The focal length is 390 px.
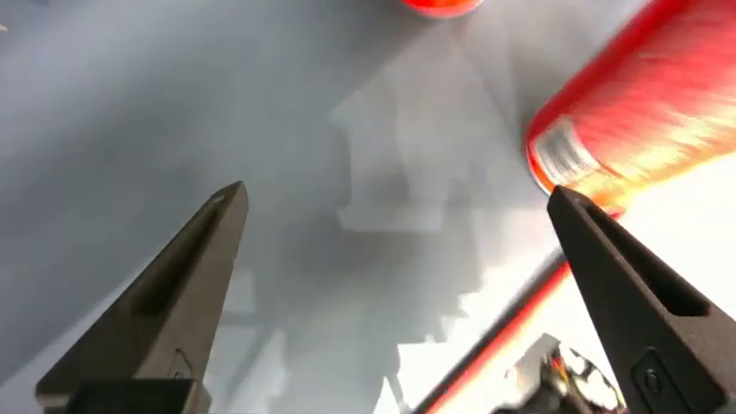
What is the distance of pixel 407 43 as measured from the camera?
0.751 feet

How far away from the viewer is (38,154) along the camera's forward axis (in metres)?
0.212

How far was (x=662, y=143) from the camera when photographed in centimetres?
13.3

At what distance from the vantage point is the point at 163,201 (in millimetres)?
206

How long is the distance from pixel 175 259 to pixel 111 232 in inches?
5.49

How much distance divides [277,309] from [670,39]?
185 mm

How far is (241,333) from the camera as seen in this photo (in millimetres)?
189

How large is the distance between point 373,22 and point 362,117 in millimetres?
62

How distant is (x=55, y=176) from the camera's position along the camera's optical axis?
0.687 ft

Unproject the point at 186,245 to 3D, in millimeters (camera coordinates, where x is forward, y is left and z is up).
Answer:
(98, 46, -10)

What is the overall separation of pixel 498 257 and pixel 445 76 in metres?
0.106

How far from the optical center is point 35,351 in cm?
18.8

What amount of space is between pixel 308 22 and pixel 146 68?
3.81 inches

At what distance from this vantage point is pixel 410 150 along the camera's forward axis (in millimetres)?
213

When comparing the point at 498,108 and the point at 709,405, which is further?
the point at 498,108

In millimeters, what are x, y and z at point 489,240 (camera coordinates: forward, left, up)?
(200, -63, -18)

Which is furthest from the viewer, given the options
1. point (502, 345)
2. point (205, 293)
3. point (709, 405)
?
point (502, 345)

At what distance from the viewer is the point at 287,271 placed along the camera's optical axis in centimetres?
19.7

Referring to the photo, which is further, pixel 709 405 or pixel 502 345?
pixel 502 345

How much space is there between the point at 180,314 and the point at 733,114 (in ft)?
0.509

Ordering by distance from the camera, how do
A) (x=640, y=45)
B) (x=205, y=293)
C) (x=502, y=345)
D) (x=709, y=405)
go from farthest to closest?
(x=502, y=345) > (x=640, y=45) > (x=205, y=293) > (x=709, y=405)

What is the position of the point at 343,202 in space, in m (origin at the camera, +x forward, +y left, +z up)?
(0.205, 0.013, 0.002)
